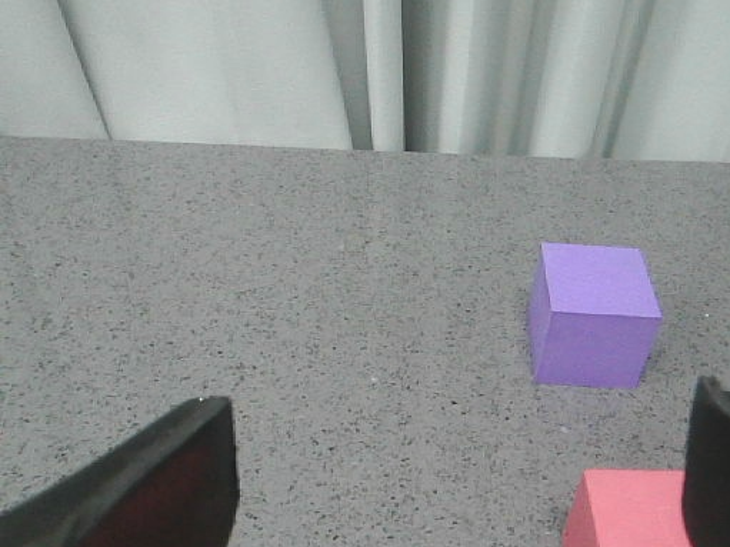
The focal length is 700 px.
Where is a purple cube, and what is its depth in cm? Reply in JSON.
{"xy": [595, 312], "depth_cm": 37.8}
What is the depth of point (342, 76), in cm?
58.4
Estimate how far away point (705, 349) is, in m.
0.447
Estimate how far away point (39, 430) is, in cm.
36.6
